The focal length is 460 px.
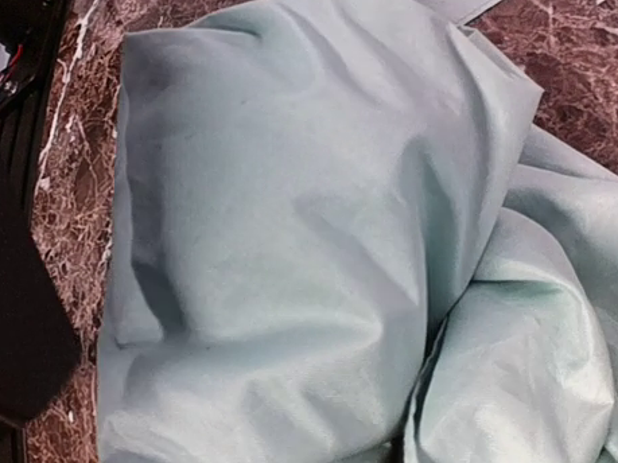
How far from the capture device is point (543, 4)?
138 mm

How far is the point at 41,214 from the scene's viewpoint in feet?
0.782

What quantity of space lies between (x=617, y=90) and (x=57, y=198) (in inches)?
10.56

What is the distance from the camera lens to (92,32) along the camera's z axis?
0.957ft

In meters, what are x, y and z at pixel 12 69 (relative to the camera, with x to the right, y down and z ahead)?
(-0.262, -0.144, 0.333)

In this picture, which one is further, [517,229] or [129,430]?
[517,229]

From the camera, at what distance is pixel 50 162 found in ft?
0.831

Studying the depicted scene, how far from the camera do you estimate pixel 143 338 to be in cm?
6.6

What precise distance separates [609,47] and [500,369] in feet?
0.379

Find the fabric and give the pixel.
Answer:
(300, 245)

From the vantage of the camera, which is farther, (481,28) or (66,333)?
(481,28)

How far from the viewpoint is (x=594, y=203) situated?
0.304ft

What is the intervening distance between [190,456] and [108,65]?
0.870 ft

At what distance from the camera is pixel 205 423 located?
60 millimetres

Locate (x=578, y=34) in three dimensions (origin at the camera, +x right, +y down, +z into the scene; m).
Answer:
(0.093, -0.065, 0.129)

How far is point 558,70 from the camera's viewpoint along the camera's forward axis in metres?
0.129

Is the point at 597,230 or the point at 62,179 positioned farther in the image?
the point at 62,179

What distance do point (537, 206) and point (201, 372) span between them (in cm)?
8.5
